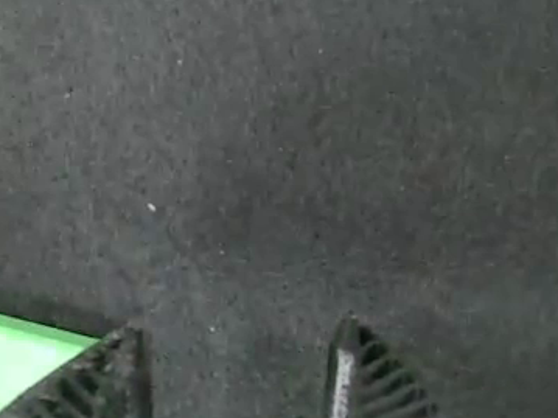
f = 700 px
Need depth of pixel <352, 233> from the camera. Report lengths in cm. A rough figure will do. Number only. 14
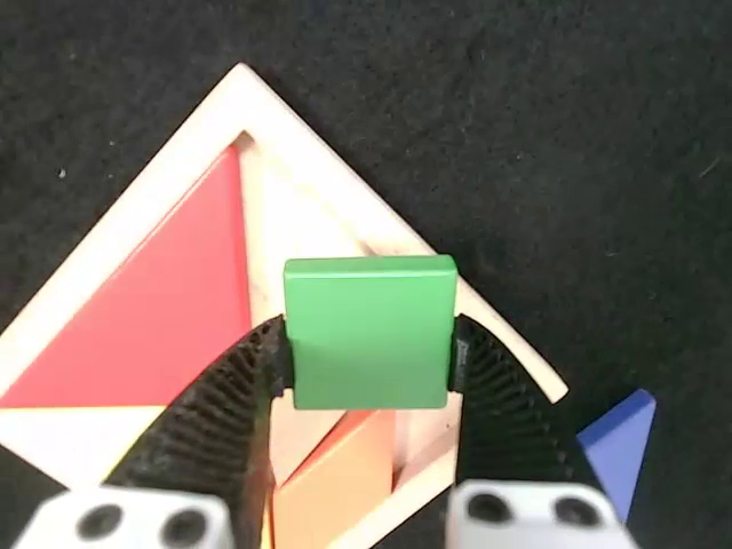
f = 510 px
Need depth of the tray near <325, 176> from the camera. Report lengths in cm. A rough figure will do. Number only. 13
